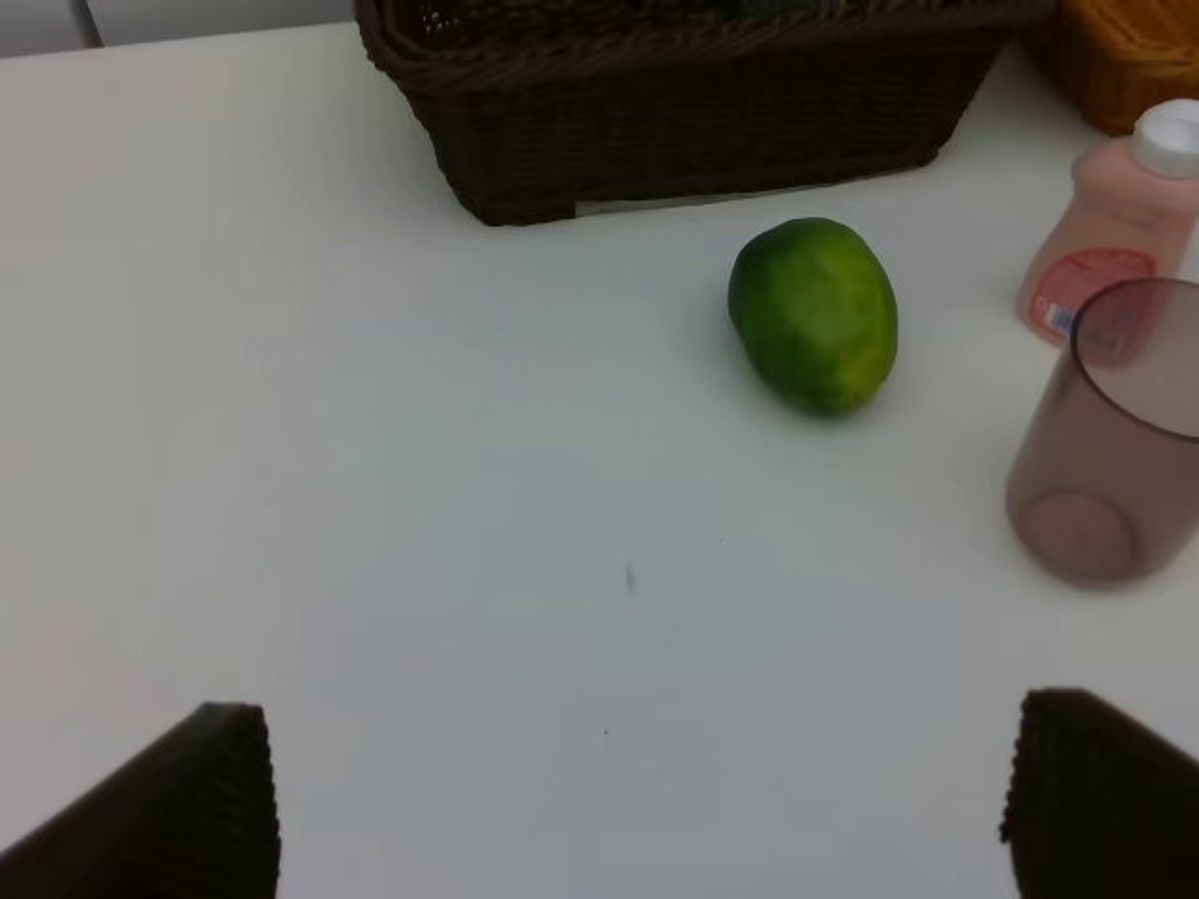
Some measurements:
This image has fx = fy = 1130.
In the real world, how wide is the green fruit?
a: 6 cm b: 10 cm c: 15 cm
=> a
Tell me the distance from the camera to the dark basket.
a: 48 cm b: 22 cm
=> a
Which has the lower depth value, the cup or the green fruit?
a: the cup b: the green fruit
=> a
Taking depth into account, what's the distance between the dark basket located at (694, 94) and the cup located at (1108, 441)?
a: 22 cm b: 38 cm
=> a
